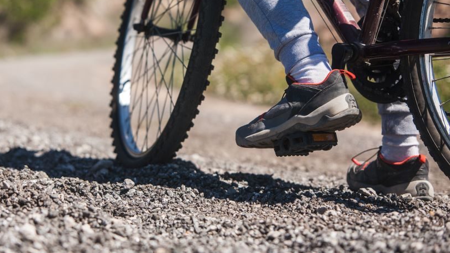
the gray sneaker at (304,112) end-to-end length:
0.3 metres
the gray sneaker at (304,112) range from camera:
1.6 metres
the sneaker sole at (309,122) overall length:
0.3 metres
